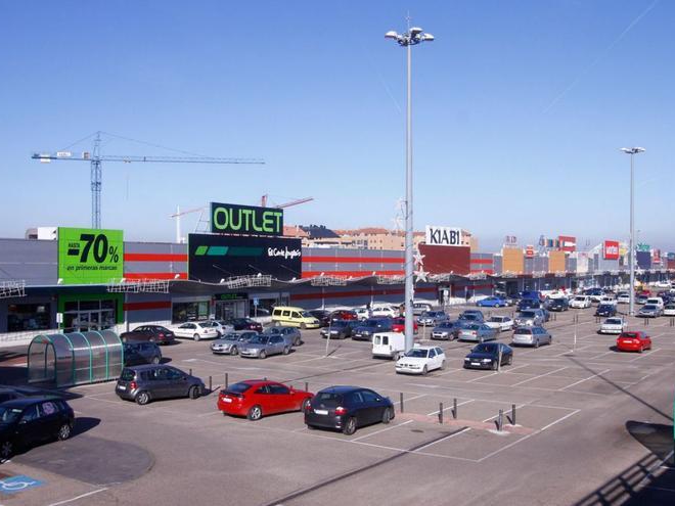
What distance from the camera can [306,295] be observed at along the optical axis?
6615 centimetres

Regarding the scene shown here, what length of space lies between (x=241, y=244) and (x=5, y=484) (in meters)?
41.4

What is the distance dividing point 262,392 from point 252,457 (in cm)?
552

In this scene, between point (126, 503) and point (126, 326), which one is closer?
point (126, 503)

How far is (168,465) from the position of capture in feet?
55.6

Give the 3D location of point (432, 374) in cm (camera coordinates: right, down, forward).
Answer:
(440, 567, 3353)

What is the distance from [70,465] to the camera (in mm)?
17020

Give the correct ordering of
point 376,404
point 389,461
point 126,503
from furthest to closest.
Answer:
point 376,404 → point 389,461 → point 126,503

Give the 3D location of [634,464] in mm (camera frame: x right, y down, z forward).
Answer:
(7147, 5096, 17401)

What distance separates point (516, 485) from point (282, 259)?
46369 mm

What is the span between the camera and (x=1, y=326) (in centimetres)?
4182

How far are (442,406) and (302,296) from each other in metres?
42.8

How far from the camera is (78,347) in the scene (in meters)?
29.4

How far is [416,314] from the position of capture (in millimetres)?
61791

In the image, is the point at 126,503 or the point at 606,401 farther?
the point at 606,401

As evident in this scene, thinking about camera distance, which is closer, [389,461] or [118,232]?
[389,461]

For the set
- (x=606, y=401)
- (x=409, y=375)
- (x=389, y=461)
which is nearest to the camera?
(x=389, y=461)

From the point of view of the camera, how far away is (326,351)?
40776 mm

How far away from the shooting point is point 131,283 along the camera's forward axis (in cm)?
4585

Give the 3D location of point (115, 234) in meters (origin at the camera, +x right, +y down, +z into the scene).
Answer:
(-14.63, -1.21, 47.08)

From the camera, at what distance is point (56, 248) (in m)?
43.5

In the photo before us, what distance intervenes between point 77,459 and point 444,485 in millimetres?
8957

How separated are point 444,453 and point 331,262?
1986 inches
